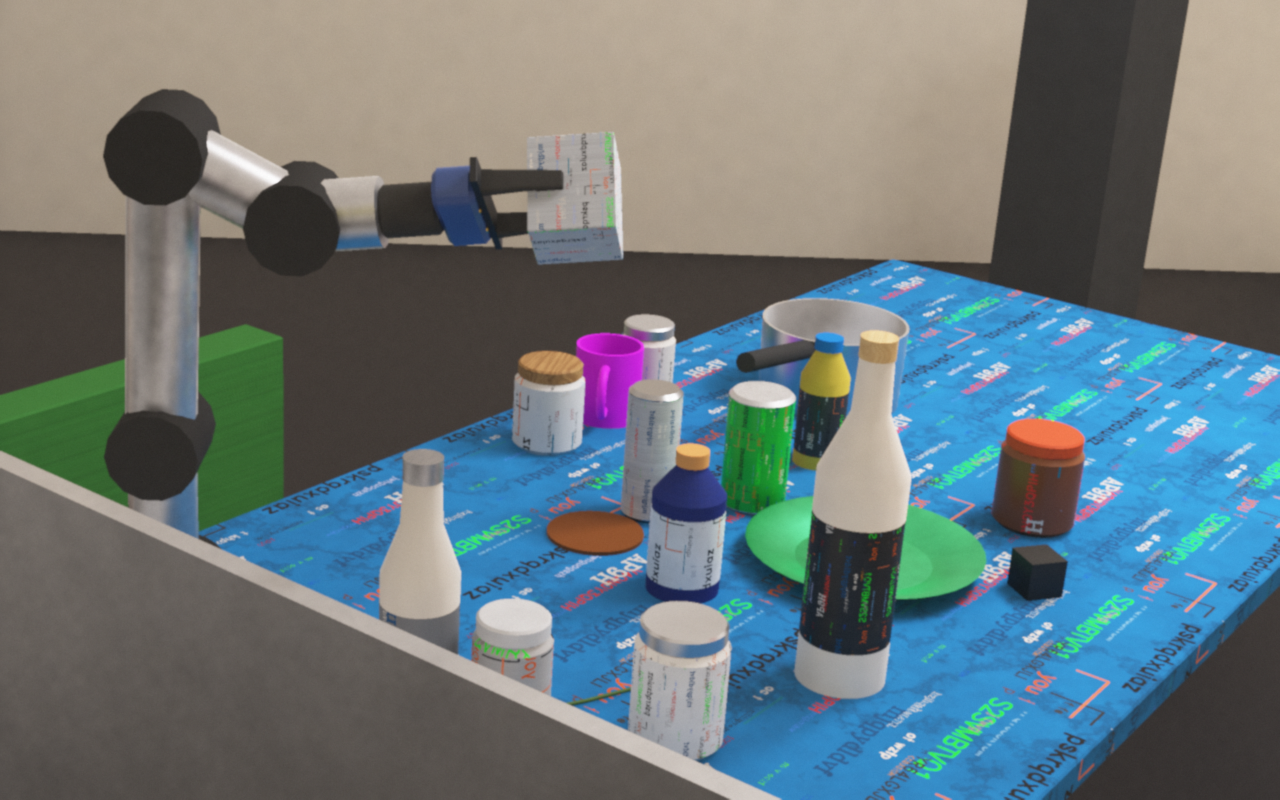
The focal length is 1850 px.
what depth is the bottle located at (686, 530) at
Approximately 163 cm

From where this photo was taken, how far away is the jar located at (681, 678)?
Approximately 137 cm

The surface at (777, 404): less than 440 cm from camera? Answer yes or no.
Yes

